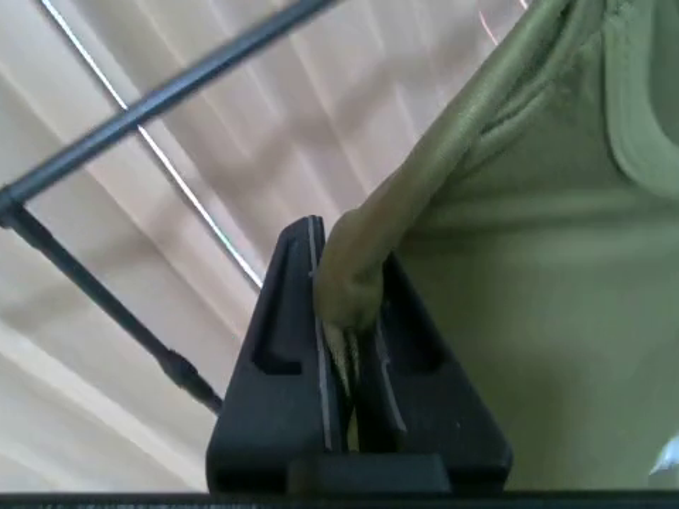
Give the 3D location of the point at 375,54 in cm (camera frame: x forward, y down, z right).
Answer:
(66.1, -28.4, 5.0)

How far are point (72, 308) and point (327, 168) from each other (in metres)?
0.468

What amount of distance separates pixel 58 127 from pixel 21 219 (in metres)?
0.217

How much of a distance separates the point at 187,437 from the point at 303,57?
0.813 metres

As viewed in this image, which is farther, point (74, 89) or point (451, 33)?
point (451, 33)

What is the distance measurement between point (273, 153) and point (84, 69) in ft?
0.891

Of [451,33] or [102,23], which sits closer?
[102,23]

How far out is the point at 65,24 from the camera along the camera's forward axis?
1.655ft

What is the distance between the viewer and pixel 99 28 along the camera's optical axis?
0.522m

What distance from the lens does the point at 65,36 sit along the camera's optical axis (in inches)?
19.95

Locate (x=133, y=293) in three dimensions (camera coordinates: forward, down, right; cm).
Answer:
(74.1, 6.5, -34.5)

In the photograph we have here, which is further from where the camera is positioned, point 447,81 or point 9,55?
point 447,81

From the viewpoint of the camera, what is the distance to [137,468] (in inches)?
38.21

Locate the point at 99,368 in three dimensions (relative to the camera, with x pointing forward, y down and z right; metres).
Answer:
(0.796, 0.208, -0.436)

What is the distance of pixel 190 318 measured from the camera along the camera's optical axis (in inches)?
31.94

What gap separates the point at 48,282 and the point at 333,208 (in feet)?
1.521

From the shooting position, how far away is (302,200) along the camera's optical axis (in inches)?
29.51

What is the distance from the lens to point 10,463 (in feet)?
2.746

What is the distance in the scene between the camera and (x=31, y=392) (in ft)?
2.507

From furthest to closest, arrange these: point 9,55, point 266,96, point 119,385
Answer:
point 119,385 → point 266,96 → point 9,55

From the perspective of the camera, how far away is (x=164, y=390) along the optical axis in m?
0.874

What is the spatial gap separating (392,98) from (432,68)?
7.3 centimetres

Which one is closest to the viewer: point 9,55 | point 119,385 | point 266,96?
point 9,55
